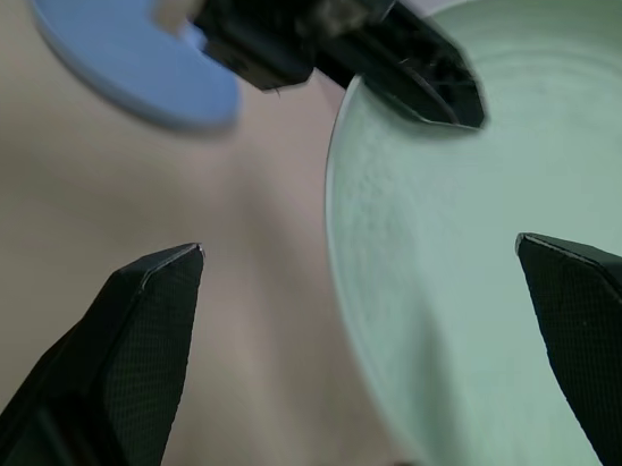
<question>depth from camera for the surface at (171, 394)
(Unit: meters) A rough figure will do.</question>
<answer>0.08 m</answer>
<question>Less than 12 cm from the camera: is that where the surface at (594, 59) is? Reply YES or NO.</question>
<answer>NO</answer>
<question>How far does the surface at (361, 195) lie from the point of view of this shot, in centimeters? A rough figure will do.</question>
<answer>15 cm</answer>
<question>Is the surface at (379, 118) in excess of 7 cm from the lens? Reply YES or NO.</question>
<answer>YES</answer>
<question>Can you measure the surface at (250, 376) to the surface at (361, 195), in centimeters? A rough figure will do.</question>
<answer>18 cm</answer>
